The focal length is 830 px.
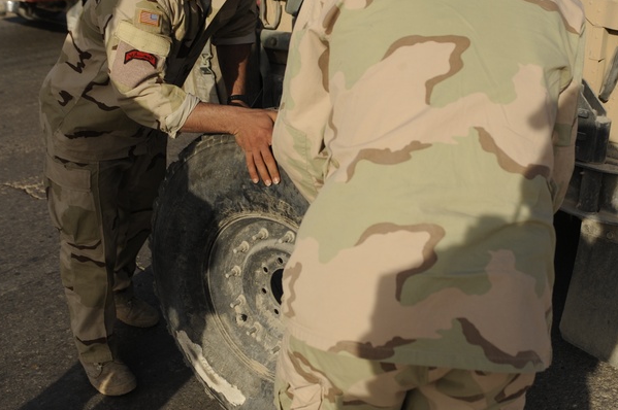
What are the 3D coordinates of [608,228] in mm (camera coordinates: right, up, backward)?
(1014, -79, -2755)

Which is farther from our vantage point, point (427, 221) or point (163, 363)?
point (163, 363)

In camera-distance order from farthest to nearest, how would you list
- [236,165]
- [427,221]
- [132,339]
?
[132,339] → [236,165] → [427,221]

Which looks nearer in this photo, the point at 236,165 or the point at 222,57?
the point at 236,165

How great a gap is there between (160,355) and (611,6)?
83.4 inches

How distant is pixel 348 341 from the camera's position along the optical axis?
1.61 m

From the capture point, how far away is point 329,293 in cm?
162

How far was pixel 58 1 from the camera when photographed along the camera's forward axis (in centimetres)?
912

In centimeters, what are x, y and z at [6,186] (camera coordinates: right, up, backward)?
(-173, 11, -484)

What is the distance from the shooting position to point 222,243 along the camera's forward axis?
2630mm

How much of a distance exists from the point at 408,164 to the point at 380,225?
0.13 metres

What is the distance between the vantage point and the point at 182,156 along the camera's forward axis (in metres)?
2.58

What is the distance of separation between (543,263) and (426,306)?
24 cm

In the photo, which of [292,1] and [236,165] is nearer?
[236,165]

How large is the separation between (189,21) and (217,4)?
0.20 metres

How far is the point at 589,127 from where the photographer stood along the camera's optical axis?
2.51m

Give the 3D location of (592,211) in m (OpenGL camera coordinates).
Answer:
(0.96, -0.02, -2.74)

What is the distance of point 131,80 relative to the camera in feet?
7.75

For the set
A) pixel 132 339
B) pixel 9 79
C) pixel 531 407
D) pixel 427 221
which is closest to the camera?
pixel 427 221

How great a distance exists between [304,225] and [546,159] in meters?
0.50

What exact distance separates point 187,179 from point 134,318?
1137 millimetres

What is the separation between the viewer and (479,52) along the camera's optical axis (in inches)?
60.0

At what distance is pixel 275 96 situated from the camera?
3.42 meters
